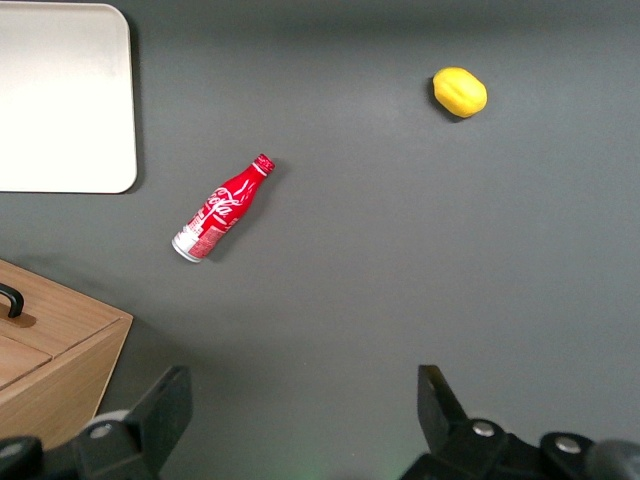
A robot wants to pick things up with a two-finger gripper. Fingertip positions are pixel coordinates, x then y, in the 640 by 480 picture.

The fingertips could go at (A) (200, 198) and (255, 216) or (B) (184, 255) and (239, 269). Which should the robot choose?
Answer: A

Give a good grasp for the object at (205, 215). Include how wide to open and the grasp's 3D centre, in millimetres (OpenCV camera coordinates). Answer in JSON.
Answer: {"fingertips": [[208, 191], [243, 224]], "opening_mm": 70, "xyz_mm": [-145, -47, 567]}

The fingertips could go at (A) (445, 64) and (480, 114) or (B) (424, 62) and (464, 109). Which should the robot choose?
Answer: A

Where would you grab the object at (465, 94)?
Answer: [[439, 67], [476, 116]]

